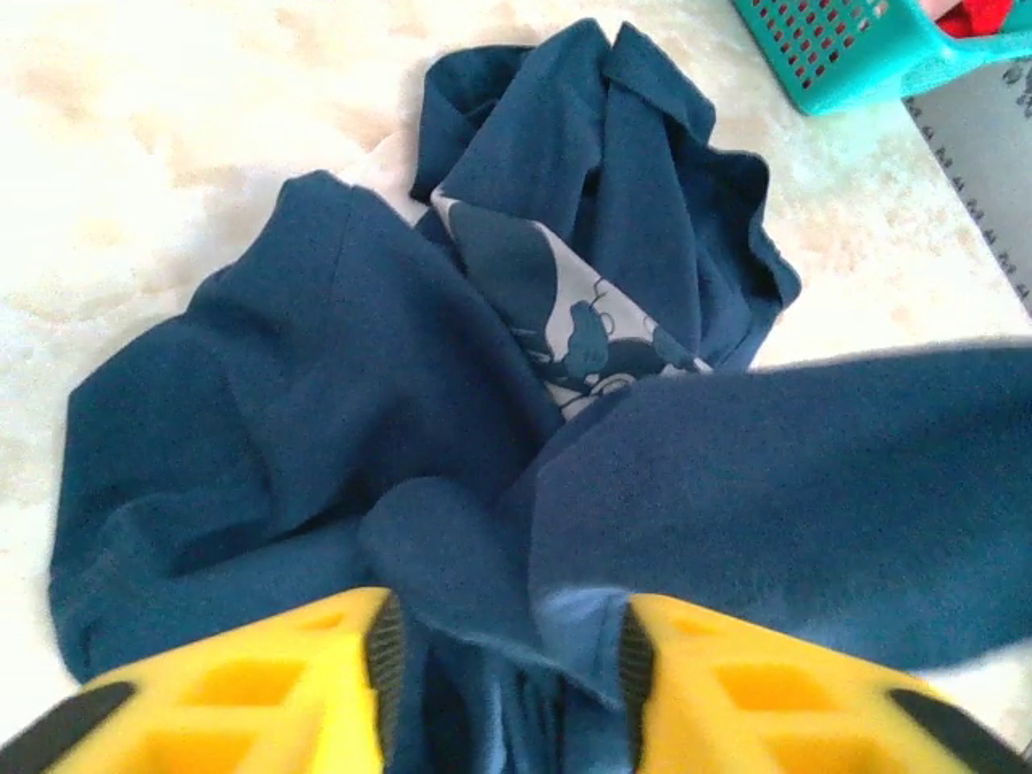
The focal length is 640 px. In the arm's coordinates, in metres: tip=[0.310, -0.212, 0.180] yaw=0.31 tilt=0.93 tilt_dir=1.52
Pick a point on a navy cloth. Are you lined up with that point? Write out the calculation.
Navy cloth: pixel (342, 423)
Where the gripper would land if it went straight down: (318, 639)
Gap right in the picture ≈ -0.007 m (measured parallel to the ground, though from here the point appears right of the landing spot)
Gap up in the picture ≈ 0.069 m
Picture right, in the arm's axes = (cos(yaw), sin(yaw)) = (cos(0.31), sin(0.31)) = (0.952, 0.305)
Picture up, in the arm's axes = (-sin(yaw), cos(yaw)) = (-0.305, 0.952)
Move = gap right × picture right + gap up × picture up = -0.007 × (0.952, 0.305) + 0.069 × (-0.305, 0.952) = (-0.028, 0.064) m
Goal = tip + move = (0.310, -0.212) + (-0.028, 0.064) = (0.282, -0.148) m
Distance to move = √((-0.028)² + 0.064²) = 0.070 m
Lined up (within 0.02 m)? 0.070 ≥ 0.02, so no
